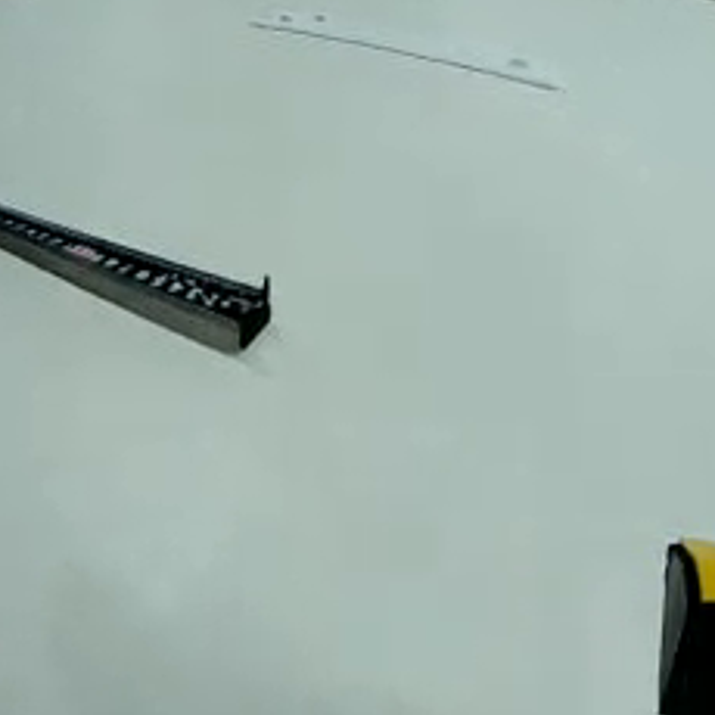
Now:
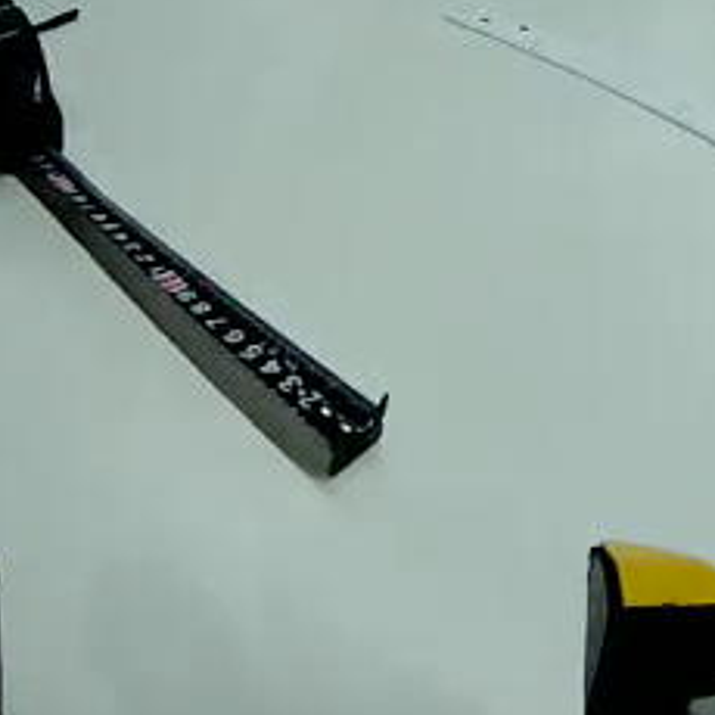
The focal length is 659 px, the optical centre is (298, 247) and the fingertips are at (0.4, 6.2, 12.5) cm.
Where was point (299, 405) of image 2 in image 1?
[206, 306]
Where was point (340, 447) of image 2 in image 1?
[244, 326]
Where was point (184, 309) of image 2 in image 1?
[100, 268]
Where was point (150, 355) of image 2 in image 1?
[80, 312]
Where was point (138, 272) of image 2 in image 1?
[54, 254]
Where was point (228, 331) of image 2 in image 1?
[137, 272]
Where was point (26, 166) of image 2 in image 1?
out of view
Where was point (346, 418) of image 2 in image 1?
[241, 302]
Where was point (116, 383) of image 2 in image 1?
[59, 335]
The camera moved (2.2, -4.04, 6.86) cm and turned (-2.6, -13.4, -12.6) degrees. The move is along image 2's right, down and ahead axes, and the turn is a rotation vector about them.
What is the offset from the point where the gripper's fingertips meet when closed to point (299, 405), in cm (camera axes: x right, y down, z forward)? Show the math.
In image 1: (206, 306)
Lens distortion: small
With the camera's turn undone = (206, 306) rotated by (2.6, 13.4, 12.6) degrees = (352, 271)
Parallax in y = 271 - 405 = -134 px
Pixels from centre = 271 - 247 = 24 px
Depth = (focal length · move down - pixels from centre · move ahead) / parallax = (659 · (-4.04) - 24 · 6.86) / (-134) = (-2662.36 - 164.64) / (-134) = -2827 / (-134) = 21.1 cm
Right of the camera ≈ 0.0 cm
Down from the camera ≈ 5.2 cm
Offset = (right, down, depth) - fingertips = (0.0, 5.2, 21.1) - (0.4, 6.2, 12.5) = (-0.4, -1.0, 8.6) cm
Between the fingers? no
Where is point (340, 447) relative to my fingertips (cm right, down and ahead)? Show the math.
In image 1: (244, 326)
Lens distortion: small
With the camera's turn undone = (244, 326) rotated by (2.6, 13.4, 12.6) degrees = (385, 300)
Parallax in y = 300 - 447 = -147 px
Pixels from centre = 300 - 247 = 53 px
Depth = (focal length · move down - pixels from centre · move ahead) / parallax = (659 · (-4.04) - 53 · 6.86) / (-147) = (-2662.36 - 363.58) / (-147) = -3025.94 / (-147) = 20.6 cm
Right of the camera ≈ 1.4 cm
Down from the camera ≈ 6.4 cm
Offset = (right, down, depth) - fingertips = (1.4, 6.4, 20.6) - (0.4, 6.2, 12.5) = (1.0, 0.2, 8.1) cm
Between the fingers? no
